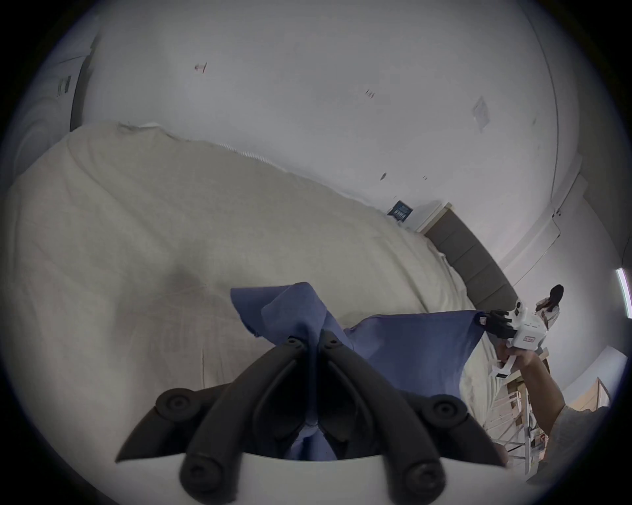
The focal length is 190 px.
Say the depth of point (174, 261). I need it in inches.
8.4
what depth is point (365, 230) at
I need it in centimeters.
64.8
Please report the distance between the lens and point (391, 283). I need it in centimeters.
49.9
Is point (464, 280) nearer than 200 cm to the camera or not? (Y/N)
Y
